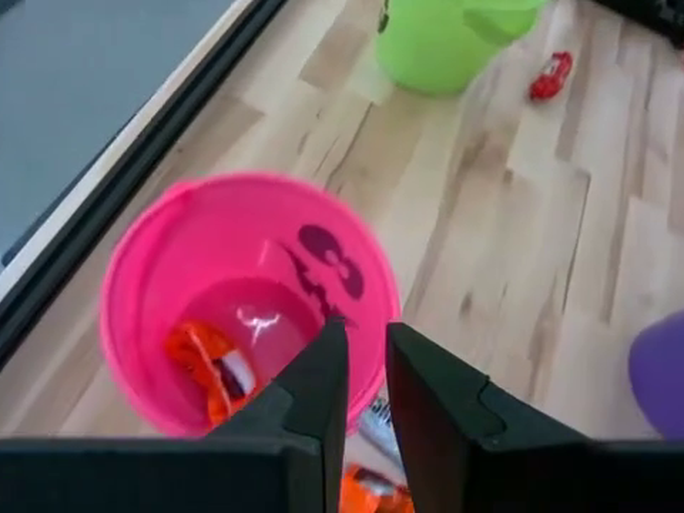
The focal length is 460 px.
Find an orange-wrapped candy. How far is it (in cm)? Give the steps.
Location: (200, 348)
Opposite edges: (193, 378), (239, 350)
Size in pixels = √((239 − 193)² + (378 − 350)²) = 54 px
Actual size ≈ 3.4 cm
Depth = focal length × actual size / size in pixels = 460 × 3.4 / 54 = 29.0 cm
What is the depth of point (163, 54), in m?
1.459
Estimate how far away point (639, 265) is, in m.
0.431
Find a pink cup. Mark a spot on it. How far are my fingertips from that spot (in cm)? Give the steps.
Where the fingertips would meet: at (368, 341), depth ≈ 11.0 cm
Pink cup: at (247, 255), depth ≈ 31.3 cm
Forward = object depth − fingertip depth = 31.3 − 11.0 = 20.3 cm
Right of the fingertips ≈ -6.3 cm
Down from the fingertips ≈ -2.2 cm
Straight-line distance = √(forward² + right² + down²) = √(20.3² + (-6.3)² + (-2.2)²) = 21.4 cm
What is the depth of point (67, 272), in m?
0.323
